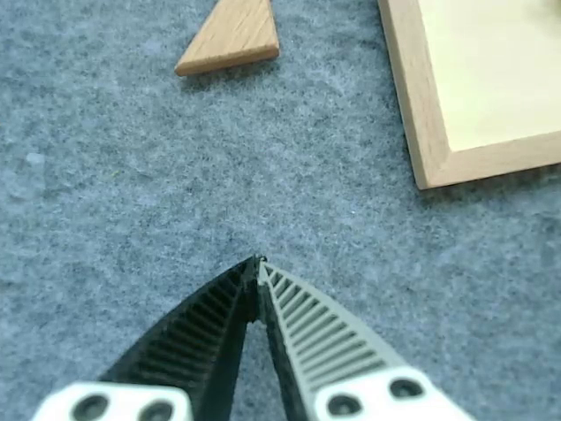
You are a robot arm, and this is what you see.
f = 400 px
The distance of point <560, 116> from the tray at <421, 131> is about 4.9cm.
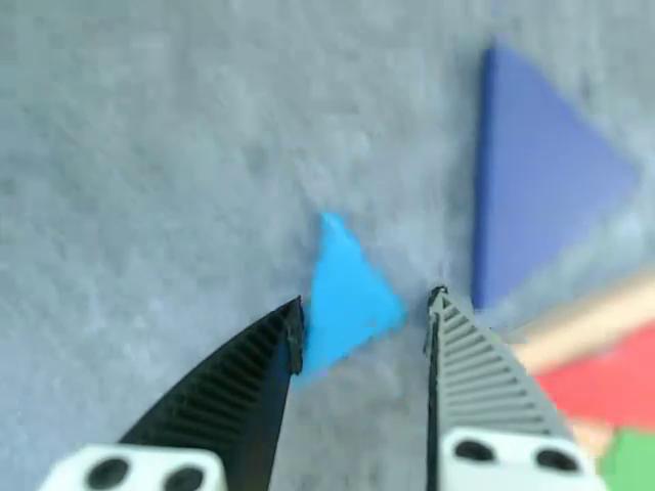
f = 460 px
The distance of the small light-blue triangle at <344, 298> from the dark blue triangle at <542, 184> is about 5.7cm.
